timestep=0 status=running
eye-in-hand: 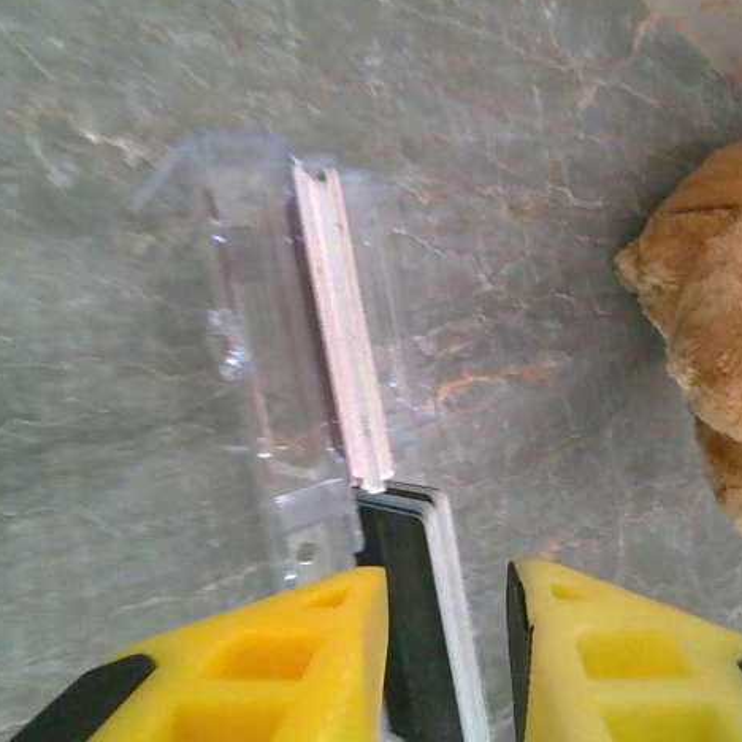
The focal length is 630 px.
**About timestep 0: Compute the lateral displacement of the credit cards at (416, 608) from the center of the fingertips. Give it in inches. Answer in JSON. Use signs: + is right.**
{"right_in": -0.4}

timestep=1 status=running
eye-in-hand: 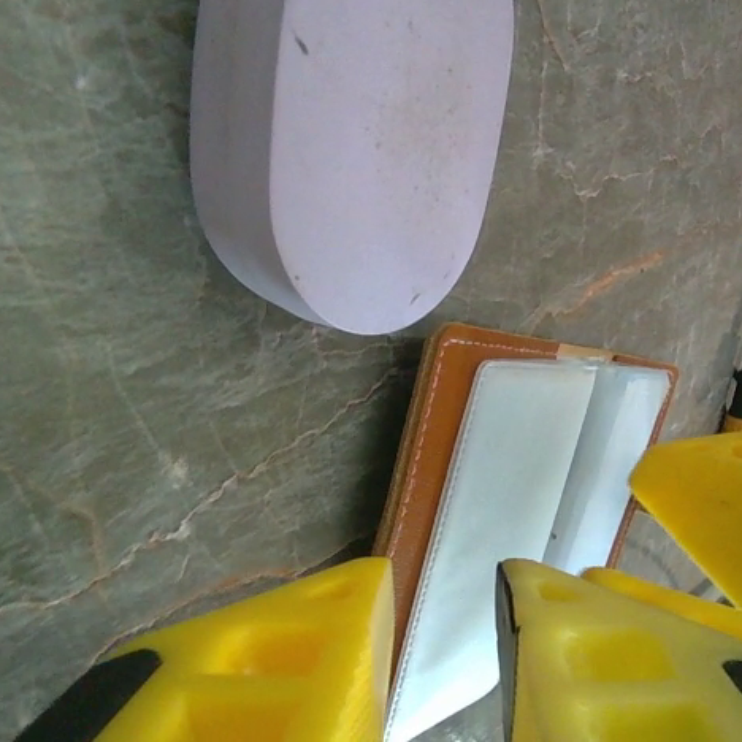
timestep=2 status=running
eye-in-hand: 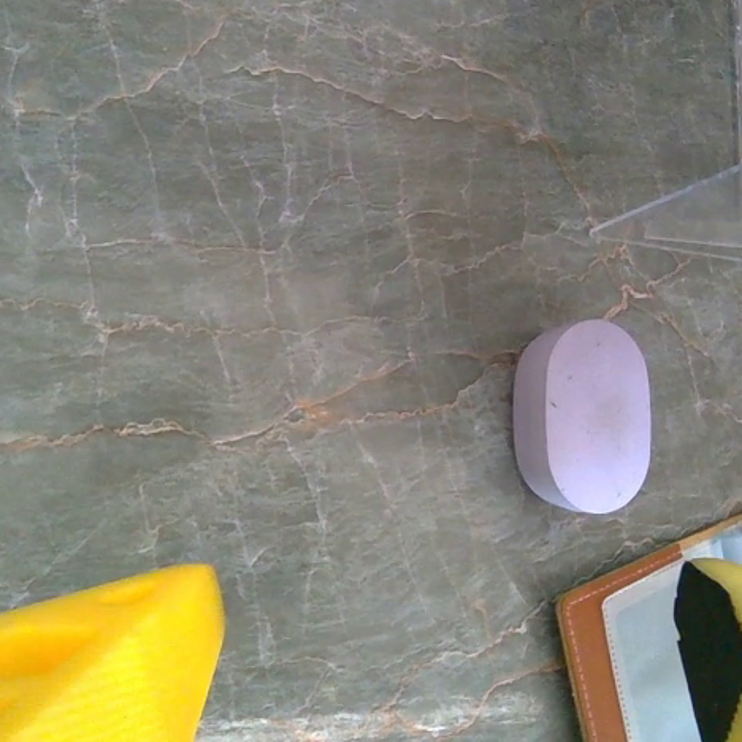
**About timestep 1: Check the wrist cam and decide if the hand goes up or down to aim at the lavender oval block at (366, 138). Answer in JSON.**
{"answer": "up"}

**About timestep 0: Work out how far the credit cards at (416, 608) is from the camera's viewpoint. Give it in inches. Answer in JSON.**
{"answer_in": 7.4}

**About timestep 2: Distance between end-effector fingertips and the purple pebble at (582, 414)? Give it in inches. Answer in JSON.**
{"answer_in": 4.0}

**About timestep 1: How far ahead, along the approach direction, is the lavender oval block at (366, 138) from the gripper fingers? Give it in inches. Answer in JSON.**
{"answer_in": 0.3}

